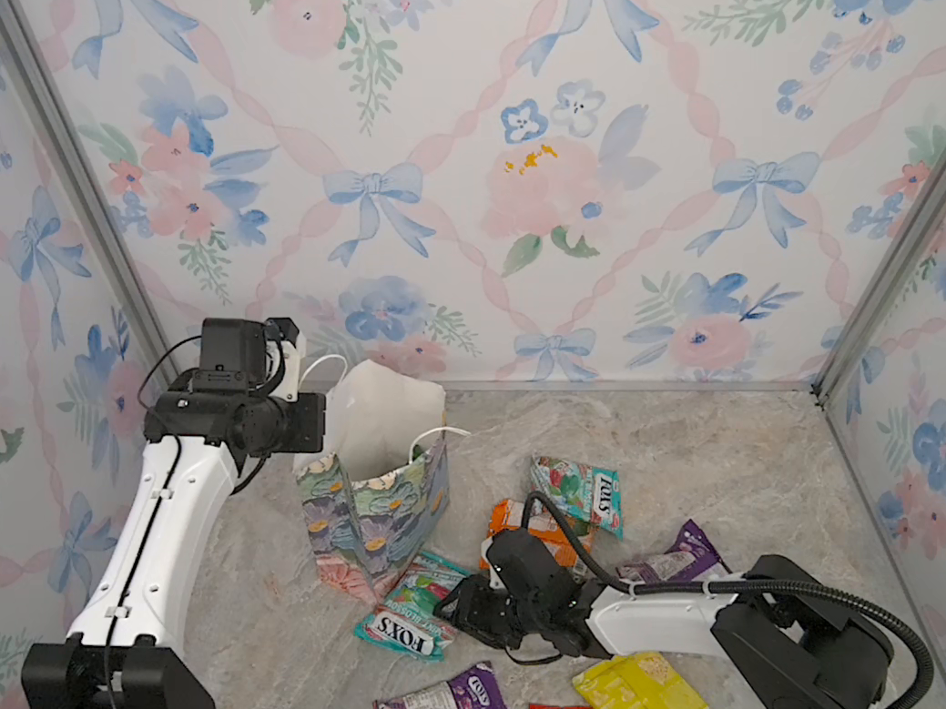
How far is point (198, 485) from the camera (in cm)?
52.4
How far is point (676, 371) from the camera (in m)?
1.261
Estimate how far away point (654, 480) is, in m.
1.108
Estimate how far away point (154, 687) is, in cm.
42.4
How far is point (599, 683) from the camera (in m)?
0.867
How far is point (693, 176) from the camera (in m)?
0.969
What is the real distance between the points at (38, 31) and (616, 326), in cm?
90.2
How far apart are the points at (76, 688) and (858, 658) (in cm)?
56.7
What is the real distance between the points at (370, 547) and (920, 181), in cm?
93.0
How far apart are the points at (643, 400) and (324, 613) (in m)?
0.663
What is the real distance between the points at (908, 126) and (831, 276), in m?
0.236
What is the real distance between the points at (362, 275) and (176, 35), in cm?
39.5
